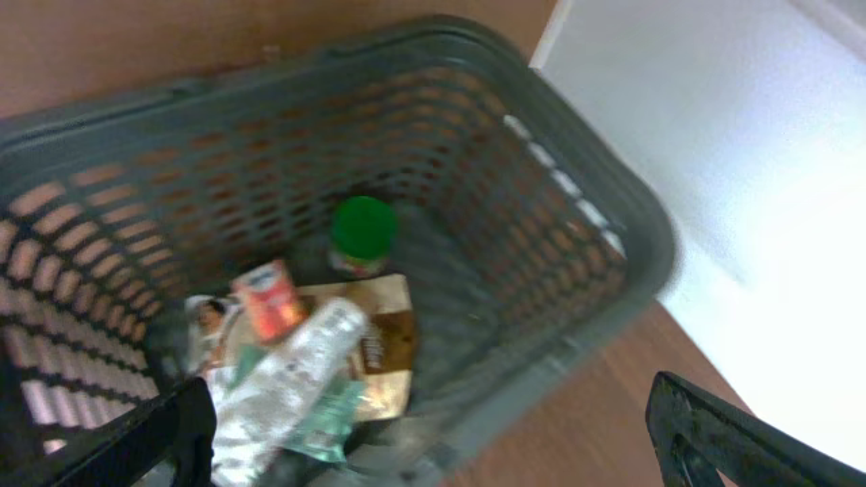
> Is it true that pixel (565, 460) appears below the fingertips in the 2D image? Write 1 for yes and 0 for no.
1
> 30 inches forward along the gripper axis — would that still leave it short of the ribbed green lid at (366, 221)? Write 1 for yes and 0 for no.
0
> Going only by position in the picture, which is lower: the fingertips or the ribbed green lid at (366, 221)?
The fingertips
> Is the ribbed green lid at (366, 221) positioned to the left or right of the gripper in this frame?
Left
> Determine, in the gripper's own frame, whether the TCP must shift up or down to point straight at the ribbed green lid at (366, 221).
Down
